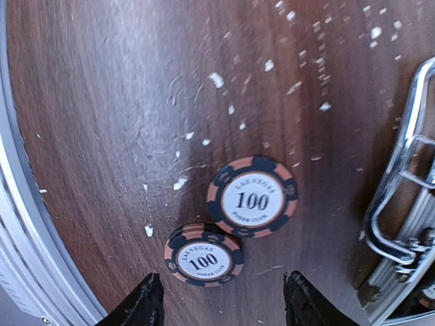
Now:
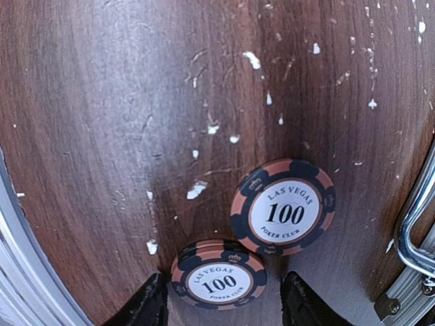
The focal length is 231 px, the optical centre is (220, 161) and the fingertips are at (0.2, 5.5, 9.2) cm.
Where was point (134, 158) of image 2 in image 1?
[132, 159]
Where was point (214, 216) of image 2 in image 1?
[195, 203]
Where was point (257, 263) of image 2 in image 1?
[232, 243]
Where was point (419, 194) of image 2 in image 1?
[383, 185]
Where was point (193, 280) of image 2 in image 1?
[181, 257]
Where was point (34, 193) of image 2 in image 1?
[54, 189]
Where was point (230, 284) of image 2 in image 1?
[212, 261]
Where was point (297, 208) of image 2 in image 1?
[262, 196]
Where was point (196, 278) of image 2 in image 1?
[184, 256]
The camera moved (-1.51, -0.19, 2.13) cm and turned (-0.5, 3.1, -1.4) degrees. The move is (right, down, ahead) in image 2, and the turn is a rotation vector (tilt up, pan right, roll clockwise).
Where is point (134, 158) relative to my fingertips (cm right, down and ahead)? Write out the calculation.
In image 1: (132, 159)
Lens distortion: small
Without the rotation = (132, 159) rotated by (0.5, -3.1, 1.4) degrees = (117, 155)
Shift in x = 117 − 134 = -17 px
Pixels from centre = 117 − 220 = -103 px
Depth = (focal length × move right − pixels from centre × move ahead) ÷ shift = (231 × (-1.51) − (-103) × 2.13) ÷ (-17) = (-348.81 − (-219.39)) ÷ (-17) = -129.42 ÷ (-17) = 7.6 cm
Right of the camera ≈ -3.0 cm
Down from the camera ≈ -0.1 cm
From the fingertips = (right, down, depth) − fingertips = (-3.0, -0.1, 7.6) − (0.2, 5.5, 9.2) = (-3.2, -5.6, -1.6) cm
Between the fingers? no
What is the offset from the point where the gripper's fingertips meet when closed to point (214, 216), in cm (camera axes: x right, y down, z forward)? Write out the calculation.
In image 1: (195, 203)
Lens distortion: small
Without the rotation = (195, 203) rotated by (0.5, -3.1, 1.4) degrees = (181, 200)
Shift in x = 181 − 214 = -33 px
Pixels from centre = 181 − 220 = -39 px
Depth = (focal length × move right − pixels from centre × move ahead) ÷ shift = (231 × (-1.51) − (-39) × 2.13) ÷ (-33) = (-348.81 − (-83.07)) ÷ (-33) = -265.74 ÷ (-33) = 8.1 cm
Right of the camera = (x − centre x) × depth ÷ focal length = (214 − 220) × 8.1 ÷ 231 = -0.2 cm
Down from the camera = (y − centre y) × depth ÷ focal length = (216 − 161) × 8.1 ÷ 231 = 1.9 cm
From the fingertips = (right, down, depth) − fingertips = (-0.2, 1.9, 8.1) − (0.2, 5.5, 9.2) = (-0.4, -3.6, -1.1) cm
Between the fingers? no
